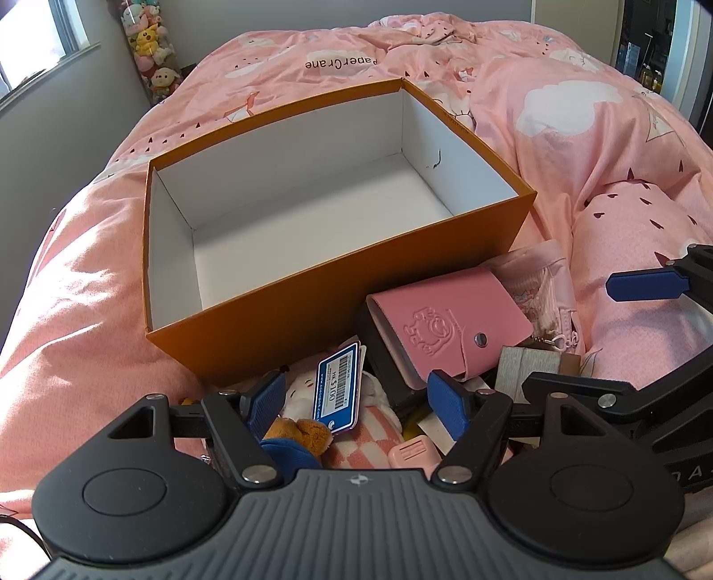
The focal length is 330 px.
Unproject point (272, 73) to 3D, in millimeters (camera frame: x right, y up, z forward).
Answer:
(-199, 524, 628)

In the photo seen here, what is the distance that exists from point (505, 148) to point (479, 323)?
0.286m

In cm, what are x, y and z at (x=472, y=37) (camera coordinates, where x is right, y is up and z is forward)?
(38.8, 88.5, 81.7)

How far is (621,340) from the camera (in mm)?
173

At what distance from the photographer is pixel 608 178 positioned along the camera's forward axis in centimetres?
27.3

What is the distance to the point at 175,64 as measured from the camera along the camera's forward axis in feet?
5.014

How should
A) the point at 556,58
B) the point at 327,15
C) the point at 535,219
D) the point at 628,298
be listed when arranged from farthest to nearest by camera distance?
1. the point at 327,15
2. the point at 556,58
3. the point at 535,219
4. the point at 628,298

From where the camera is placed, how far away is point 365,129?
36.3 cm

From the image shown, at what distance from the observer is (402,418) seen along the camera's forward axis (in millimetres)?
214

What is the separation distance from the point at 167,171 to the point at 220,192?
73 mm

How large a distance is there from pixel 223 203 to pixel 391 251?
25.5 centimetres

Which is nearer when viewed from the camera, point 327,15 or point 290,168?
point 290,168

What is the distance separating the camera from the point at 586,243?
0.829 ft

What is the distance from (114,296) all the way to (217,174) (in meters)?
0.178

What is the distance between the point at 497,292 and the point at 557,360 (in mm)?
81

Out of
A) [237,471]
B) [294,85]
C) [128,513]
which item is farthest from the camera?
[294,85]

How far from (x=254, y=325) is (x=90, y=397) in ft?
0.444

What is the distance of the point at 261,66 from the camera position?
65.7cm

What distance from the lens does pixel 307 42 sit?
68.7 cm

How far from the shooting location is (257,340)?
23.6 cm

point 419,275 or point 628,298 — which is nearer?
point 628,298

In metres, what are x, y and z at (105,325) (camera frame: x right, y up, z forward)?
(-0.196, -0.020, 0.203)

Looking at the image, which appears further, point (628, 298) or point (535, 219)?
point (535, 219)
